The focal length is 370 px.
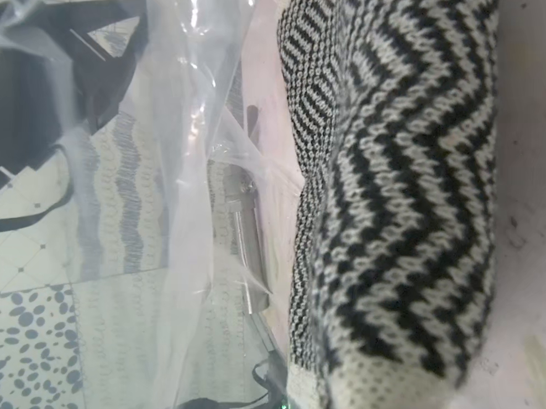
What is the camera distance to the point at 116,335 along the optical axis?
27.98 inches

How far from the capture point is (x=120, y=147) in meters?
0.637

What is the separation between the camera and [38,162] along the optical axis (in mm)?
290

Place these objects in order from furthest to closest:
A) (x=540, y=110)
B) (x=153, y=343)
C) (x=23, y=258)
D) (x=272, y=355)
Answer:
1. (x=153, y=343)
2. (x=23, y=258)
3. (x=272, y=355)
4. (x=540, y=110)

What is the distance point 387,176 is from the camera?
0.271 ft

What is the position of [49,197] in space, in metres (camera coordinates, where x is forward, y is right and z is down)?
(0.630, -0.312, -0.013)

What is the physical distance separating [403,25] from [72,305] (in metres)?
0.700

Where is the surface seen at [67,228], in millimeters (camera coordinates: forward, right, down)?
(649, -296, 30)

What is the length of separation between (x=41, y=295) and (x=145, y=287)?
0.136 m

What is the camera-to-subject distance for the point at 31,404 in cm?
70.3

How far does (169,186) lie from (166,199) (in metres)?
0.020

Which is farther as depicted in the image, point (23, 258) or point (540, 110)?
point (23, 258)

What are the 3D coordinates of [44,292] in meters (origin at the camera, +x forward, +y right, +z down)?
(0.665, -0.329, 0.119)

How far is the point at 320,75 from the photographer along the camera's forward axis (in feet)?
0.670

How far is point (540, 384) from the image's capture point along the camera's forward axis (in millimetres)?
136

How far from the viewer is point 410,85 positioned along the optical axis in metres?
0.088

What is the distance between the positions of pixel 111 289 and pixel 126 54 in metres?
0.471

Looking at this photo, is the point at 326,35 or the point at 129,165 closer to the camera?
the point at 326,35

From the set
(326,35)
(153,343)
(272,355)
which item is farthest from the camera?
(153,343)

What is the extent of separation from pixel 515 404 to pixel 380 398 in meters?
0.128

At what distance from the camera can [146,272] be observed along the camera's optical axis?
2.286ft
